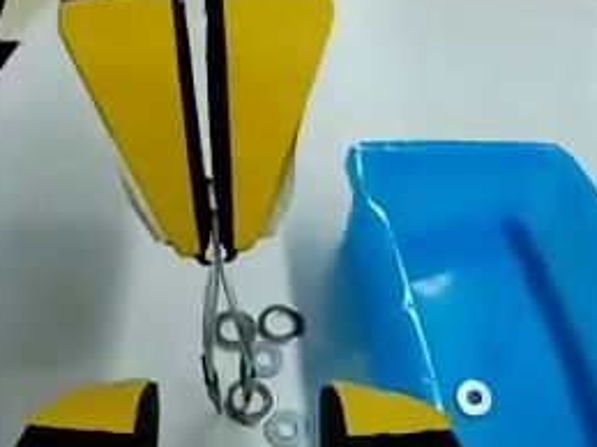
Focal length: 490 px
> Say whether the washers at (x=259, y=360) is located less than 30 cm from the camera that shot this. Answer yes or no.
Yes
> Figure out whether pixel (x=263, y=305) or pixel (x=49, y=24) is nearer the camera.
pixel (x=263, y=305)
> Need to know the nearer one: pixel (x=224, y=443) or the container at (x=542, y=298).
pixel (x=224, y=443)
